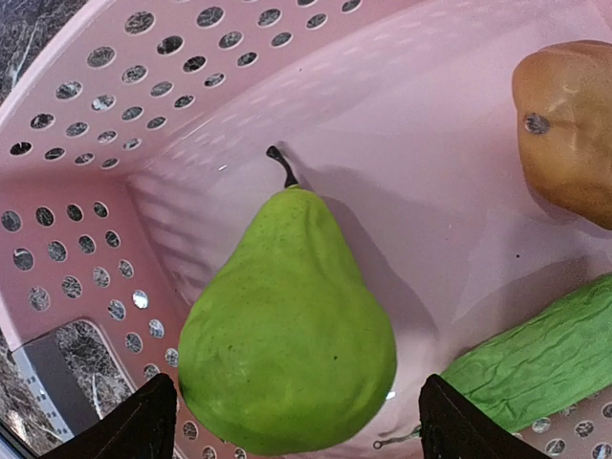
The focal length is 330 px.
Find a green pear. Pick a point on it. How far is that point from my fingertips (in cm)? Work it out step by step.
Where the fingertips would meet: at (298, 396), depth ≈ 9.4 cm
Green pear: at (288, 362), depth ≈ 8.0 cm
Ahead = object depth − fingertip depth = 8.0 − 9.4 = -1.4 cm
Right of the fingertips ≈ -0.3 cm
Down from the fingertips ≈ -1.8 cm
Straight-line distance = √(ahead² + right² + down²) = √((-1.4)² + (-0.3)² + (-1.8)²) = 2.3 cm
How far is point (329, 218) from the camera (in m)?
0.116
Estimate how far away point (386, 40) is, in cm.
11.9
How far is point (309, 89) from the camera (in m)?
0.128
